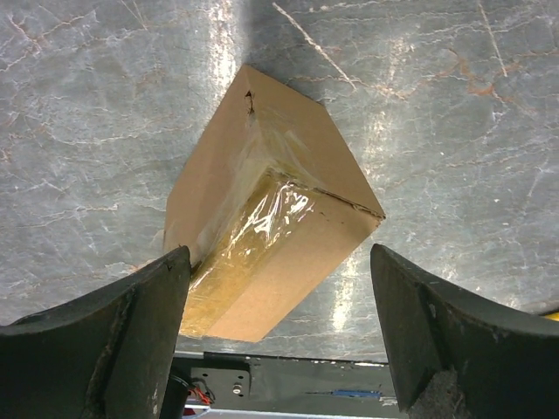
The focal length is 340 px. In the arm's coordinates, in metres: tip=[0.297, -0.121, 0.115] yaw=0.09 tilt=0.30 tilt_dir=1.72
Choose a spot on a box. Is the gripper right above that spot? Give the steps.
Box: pixel (272, 202)
Going straight down, the gripper lands at: (279, 255)
Error right in the image ≈ -0.001 m
Error up in the image ≈ 0.031 m
Image right, in the arm's axes = (cos(yaw), sin(yaw)) = (cos(0.09), sin(0.09)) = (0.996, 0.090)
Image up, in the arm's axes = (-sin(yaw), cos(yaw)) = (-0.090, 0.996)
Move = error right × image right + error up × image up = -0.001 × (0.996, 0.090) + 0.031 × (-0.090, 0.996) = (-0.004, 0.031) m
Goal = tip + move = (0.297, -0.121) + (-0.004, 0.031) = (0.293, -0.090) m
Length of the move = √((-0.004)² + 0.031²) = 0.031 m
Lined up (within 0.02 m)? 0.031 ≥ 0.02, so no
